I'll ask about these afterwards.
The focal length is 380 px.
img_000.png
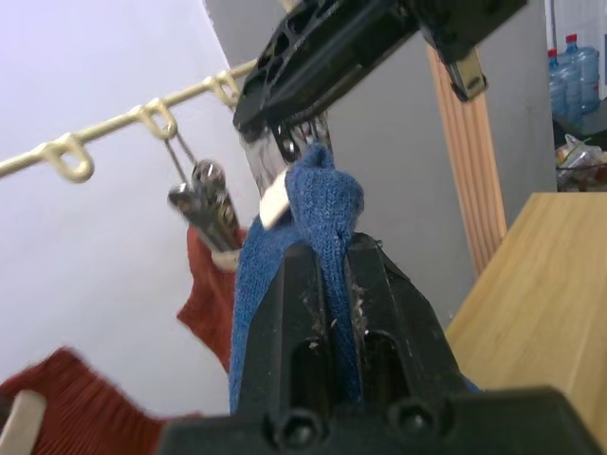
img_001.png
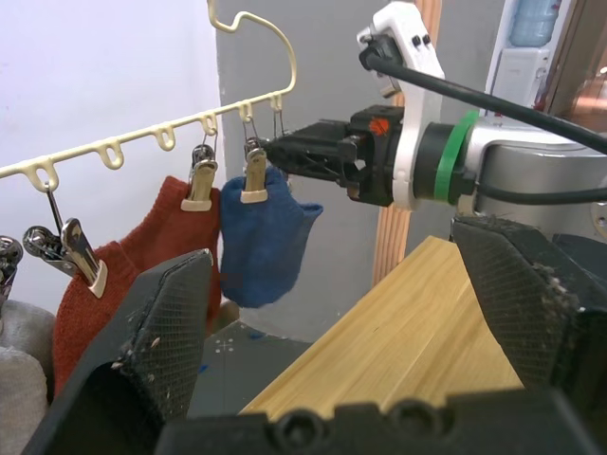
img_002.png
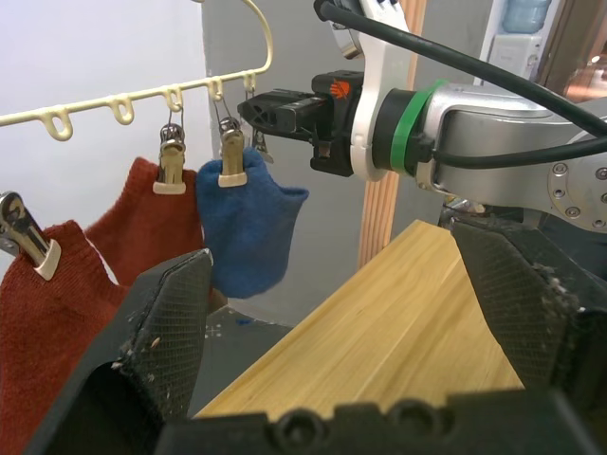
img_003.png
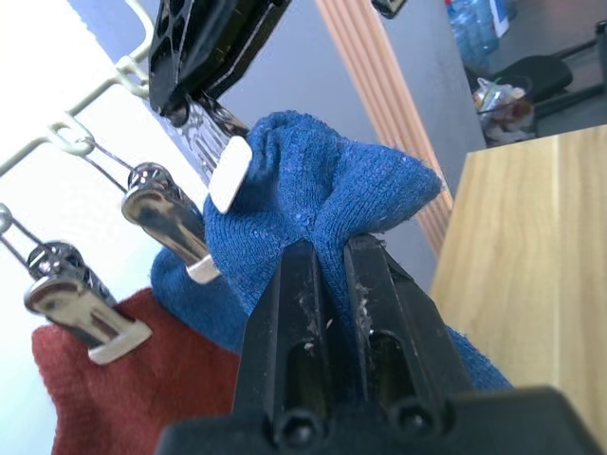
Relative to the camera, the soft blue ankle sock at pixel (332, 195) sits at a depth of 0.098m.
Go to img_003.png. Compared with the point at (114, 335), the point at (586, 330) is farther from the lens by 0.116m.
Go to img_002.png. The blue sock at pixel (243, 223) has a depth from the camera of 0.263m.
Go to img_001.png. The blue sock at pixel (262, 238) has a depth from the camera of 0.279m.
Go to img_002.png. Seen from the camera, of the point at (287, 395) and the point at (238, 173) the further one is the point at (287, 395).
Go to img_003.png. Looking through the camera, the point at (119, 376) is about 0.131m away.
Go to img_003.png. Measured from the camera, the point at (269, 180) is 0.105m away.
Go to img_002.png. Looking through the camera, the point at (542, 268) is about 0.069m away.
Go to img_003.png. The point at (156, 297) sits 0.142m from the camera.
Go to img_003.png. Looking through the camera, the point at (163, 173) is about 0.136m away.
